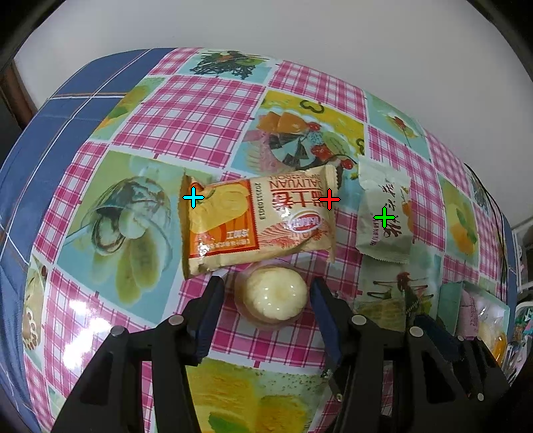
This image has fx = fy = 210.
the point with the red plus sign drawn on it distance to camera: 0.13 meters
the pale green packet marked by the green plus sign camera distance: 0.14 meters
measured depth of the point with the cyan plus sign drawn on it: 0.11 meters
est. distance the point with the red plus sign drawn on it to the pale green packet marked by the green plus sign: 0.05 meters
